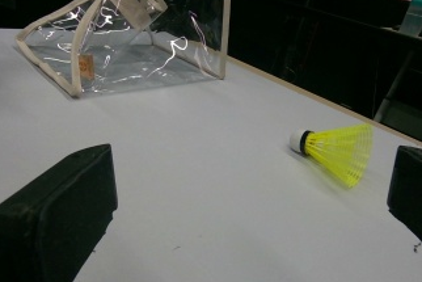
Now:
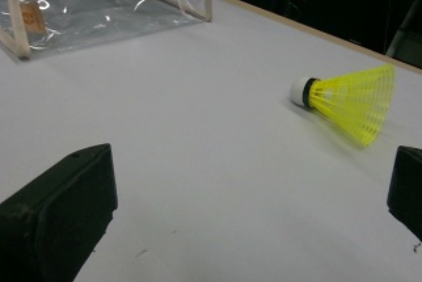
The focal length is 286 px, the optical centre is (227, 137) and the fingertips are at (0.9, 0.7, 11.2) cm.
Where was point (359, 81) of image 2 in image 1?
[345, 135]
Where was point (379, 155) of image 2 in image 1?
[362, 195]
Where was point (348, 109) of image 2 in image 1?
[336, 157]
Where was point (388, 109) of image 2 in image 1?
[368, 159]
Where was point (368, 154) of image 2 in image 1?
[353, 193]
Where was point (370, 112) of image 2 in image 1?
[354, 160]
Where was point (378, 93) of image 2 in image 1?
[359, 146]
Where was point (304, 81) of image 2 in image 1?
[301, 133]
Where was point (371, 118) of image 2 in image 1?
[355, 166]
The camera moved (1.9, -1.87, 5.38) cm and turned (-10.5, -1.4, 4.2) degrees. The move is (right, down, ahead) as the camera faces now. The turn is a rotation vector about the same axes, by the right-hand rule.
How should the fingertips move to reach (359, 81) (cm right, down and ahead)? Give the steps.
In image 1: (345, 135)
Lens distortion: small
With the camera's turn undone = (345, 135) rotated by (10.5, 1.4, -4.2) degrees = (353, 72)
Parallax in y = 72 - 81 = -9 px, too small to triangulate
Depth ≈ 21.8 cm
Right of the camera = (x - centre x) * depth / focal length = (359 - 227) * 21.8 / 286 = 10.1 cm
Down from the camera = (y - centre y) * depth / focal length = (81 - 137) * 21.8 / 286 = -4.3 cm
Offset = (right, down, depth) - fingertips = (10.1, -4.3, 21.8) - (0.9, 0.7, 11.2) = (9.2, -5.0, 10.6) cm
Would closing now pinch that exact spot? no
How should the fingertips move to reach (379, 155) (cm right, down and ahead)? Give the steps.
In image 1: (362, 195)
Lens distortion: small
With the camera's turn undone = (362, 195) rotated by (10.5, 1.4, -4.2) degrees = (370, 132)
Parallax in y = 132 - 155 = -23 px
Pixels from centre = 132 - 137 = -5 px
Depth = (focal length * move down - pixels from centre * move ahead) / parallax = (286 * (-1.87) - (-5) * 5.38) / (-23) = (-534.82 - (-26.9)) / (-23) = -507.92 / (-23) = 22.1 cm
Right of the camera = (x - centre x) * depth / focal length = (379 - 227) * 22.1 / 286 = 11.7 cm
Down from the camera = (y - centre y) * depth / focal length = (155 - 137) * 22.1 / 286 = 1.4 cm
Offset = (right, down, depth) - fingertips = (11.7, 1.4, 22.1) - (0.9, 0.7, 11.2) = (10.8, 0.7, 10.9) cm
Would closing now pinch that exact spot? no
